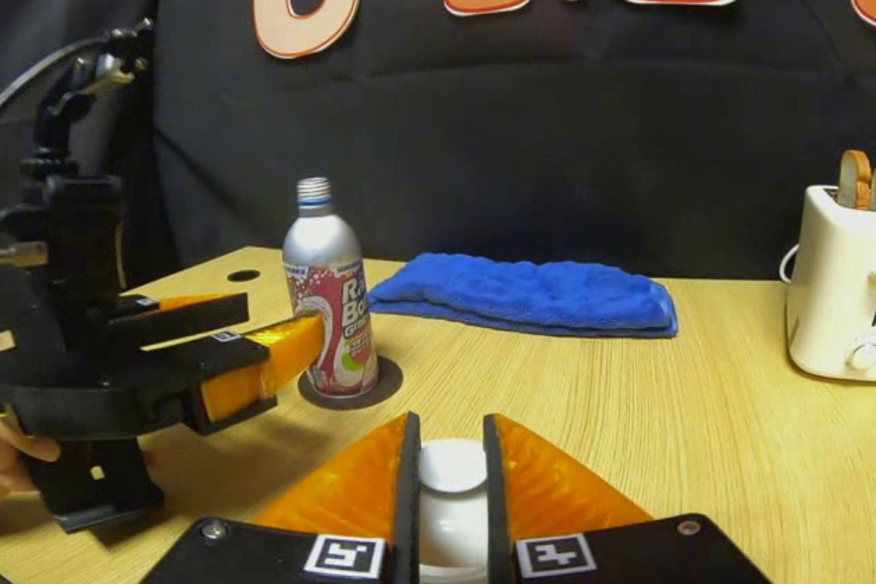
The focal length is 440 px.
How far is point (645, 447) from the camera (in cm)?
25.2
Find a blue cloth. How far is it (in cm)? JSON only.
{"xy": [569, 301], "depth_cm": 45.9}
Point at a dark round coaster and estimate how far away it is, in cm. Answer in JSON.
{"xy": [390, 380], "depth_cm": 36.7}
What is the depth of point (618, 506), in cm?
8.4
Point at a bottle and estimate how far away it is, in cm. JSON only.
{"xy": [321, 252], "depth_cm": 29.4}
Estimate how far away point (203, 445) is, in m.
0.264
